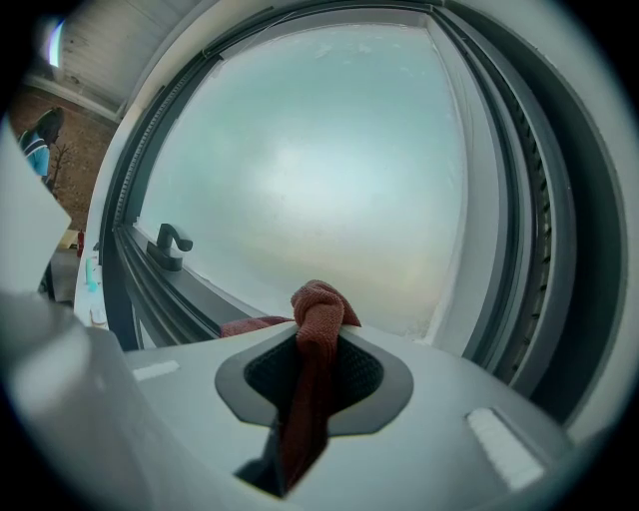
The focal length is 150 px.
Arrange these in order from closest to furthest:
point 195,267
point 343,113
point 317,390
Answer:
1. point 317,390
2. point 343,113
3. point 195,267

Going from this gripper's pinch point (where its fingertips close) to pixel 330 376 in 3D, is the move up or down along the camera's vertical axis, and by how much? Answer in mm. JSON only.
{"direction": "down", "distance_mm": 25}

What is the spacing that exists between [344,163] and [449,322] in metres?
0.180

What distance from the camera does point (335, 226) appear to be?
5.55 inches

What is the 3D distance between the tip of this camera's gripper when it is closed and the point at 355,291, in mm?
51

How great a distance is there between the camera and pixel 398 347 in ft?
0.210

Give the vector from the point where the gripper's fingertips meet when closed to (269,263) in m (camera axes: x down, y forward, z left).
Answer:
(-0.039, 0.050, 0.047)

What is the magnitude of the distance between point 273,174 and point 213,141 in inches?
7.29

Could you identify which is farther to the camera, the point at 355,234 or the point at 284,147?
the point at 284,147

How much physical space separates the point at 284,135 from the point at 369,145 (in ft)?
0.357

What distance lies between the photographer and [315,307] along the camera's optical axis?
0.310ft

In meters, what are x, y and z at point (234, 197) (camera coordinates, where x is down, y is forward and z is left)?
(-0.071, 0.176, 0.112)

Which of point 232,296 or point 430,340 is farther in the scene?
point 232,296

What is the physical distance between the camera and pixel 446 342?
9.3 centimetres

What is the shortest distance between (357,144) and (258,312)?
21.2 centimetres

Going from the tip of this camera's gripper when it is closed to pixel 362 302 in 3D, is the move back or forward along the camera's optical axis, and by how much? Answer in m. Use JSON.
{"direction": "forward", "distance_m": 0.024}

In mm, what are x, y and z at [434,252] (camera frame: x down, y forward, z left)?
(1, 117, -103)

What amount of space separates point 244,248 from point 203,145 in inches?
9.96

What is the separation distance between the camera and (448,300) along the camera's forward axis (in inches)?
4.15

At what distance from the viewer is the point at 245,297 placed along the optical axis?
161 millimetres

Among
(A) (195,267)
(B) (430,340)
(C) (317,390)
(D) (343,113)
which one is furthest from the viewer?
(A) (195,267)

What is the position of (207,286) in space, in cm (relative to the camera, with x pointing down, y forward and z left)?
(4.6, 16.5, 14.4)

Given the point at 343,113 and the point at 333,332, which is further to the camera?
the point at 343,113

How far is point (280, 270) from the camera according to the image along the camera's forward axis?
15.3 cm

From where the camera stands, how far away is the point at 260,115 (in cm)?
17.9

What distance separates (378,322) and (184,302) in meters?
0.194

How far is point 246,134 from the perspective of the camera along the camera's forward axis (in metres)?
0.182
